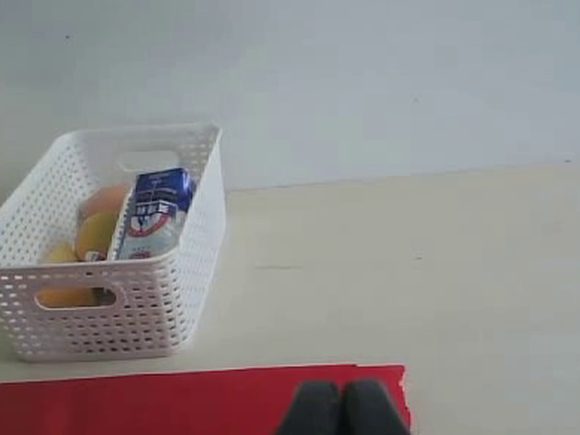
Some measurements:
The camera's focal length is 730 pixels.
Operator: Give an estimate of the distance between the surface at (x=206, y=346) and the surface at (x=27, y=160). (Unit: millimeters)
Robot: about 306 mm
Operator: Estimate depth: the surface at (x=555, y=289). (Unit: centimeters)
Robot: about 53.2 cm
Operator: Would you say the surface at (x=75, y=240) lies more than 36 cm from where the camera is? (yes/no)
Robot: yes
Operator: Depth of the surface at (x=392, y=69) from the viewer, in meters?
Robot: about 0.650 m
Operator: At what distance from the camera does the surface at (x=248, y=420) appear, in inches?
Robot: about 17.6 in
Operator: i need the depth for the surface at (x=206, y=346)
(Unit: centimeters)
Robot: about 52.1 cm
